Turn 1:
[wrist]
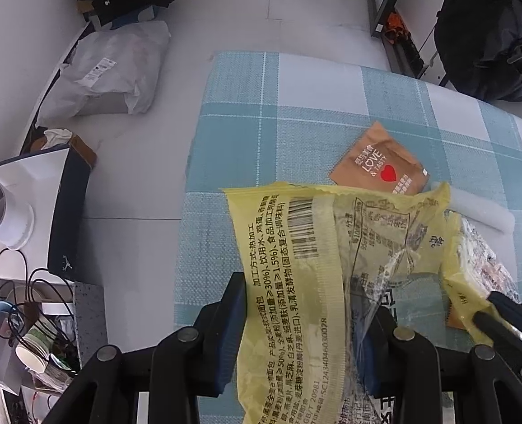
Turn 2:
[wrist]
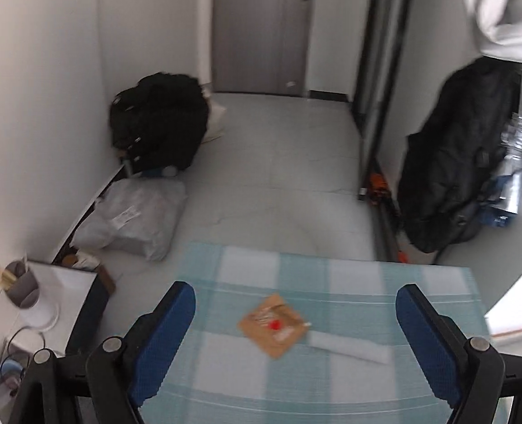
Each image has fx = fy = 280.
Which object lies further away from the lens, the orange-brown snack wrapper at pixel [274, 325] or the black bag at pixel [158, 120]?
black bag

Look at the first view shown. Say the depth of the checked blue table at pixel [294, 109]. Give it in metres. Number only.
0.203

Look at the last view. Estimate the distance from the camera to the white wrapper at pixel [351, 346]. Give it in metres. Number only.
0.277

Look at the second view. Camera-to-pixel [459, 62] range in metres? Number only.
0.547

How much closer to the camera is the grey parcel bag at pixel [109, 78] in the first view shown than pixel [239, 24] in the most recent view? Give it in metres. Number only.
1.375

